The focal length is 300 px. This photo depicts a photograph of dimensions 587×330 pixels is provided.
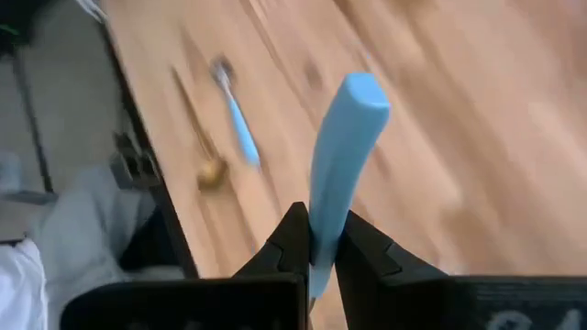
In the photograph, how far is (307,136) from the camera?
1.138 ft

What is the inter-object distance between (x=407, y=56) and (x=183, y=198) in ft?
1.080

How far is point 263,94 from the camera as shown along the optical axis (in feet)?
1.230

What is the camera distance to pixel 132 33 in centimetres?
47.9

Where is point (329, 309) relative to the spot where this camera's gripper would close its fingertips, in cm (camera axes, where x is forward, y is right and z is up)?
(20.5, 2.2, -13.6)

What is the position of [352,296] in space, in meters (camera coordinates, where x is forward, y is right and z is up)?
(0.076, 0.014, -0.034)

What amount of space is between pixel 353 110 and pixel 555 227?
291 millimetres

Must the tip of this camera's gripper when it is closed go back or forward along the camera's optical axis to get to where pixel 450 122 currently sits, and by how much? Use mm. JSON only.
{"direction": "forward", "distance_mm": 184}

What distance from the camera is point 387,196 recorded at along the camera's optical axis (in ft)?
1.006

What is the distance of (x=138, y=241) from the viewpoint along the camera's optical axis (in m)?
0.754

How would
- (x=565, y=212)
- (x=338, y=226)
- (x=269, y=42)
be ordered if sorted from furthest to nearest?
(x=269, y=42)
(x=565, y=212)
(x=338, y=226)

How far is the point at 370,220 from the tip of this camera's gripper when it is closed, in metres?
0.215

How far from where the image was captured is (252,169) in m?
0.368

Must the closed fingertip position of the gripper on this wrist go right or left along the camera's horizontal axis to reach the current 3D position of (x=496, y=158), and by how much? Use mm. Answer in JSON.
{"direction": "right", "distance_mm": 174}

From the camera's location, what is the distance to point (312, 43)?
0.358 meters

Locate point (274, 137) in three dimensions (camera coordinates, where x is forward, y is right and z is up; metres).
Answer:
(0.362, -0.030, 0.032)

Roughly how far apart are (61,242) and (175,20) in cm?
59.6

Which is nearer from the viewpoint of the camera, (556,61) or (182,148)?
(556,61)

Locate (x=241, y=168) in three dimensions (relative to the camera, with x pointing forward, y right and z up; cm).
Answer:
(37.4, -7.3, -0.5)

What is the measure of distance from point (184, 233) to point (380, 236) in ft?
1.209

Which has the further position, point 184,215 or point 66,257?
point 66,257

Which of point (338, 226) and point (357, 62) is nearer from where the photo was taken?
point (338, 226)

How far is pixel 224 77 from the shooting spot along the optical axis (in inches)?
15.77

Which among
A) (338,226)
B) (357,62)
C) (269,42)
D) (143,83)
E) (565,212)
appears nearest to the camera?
(338,226)

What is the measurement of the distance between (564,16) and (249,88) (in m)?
0.330

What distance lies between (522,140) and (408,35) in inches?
6.07

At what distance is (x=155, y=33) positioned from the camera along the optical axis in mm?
460
